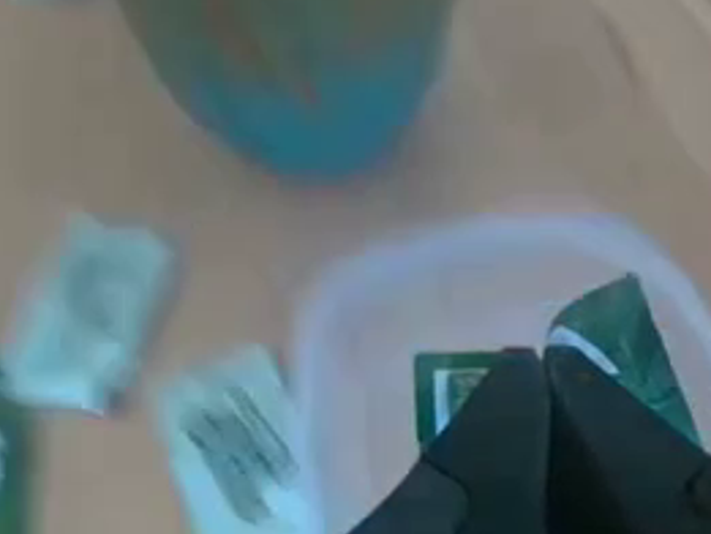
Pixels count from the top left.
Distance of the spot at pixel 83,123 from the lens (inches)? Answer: 12.4
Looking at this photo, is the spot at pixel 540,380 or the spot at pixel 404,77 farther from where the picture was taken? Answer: spot at pixel 404,77
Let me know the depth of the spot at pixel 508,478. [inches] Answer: 2.8
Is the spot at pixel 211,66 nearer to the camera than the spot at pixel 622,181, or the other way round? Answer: spot at pixel 211,66
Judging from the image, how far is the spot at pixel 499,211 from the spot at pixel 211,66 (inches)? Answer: 4.0
